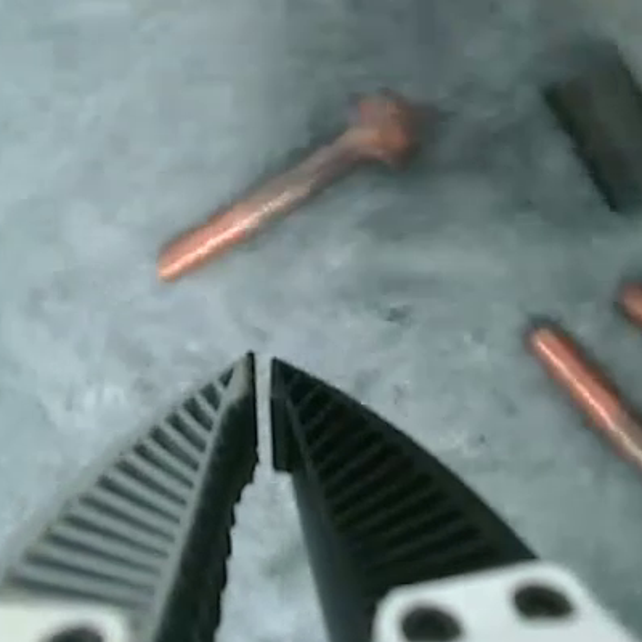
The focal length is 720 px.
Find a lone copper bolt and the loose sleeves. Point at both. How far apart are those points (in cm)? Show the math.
Lone copper bolt: pixel (289, 186), depth ≈ 18.3 cm
Loose sleeves: pixel (617, 138), depth ≈ 15.9 cm
Gap across the image ≈ 7.3 cm
Depth gap = 18.3 − 15.9 = 2.4 cm
Distance = √(gap across the image² + depth gap²) = √(7.3² + 2.4²) = 7.7 cm
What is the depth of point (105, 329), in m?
0.199
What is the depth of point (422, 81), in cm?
17.4
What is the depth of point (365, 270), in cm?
18.4
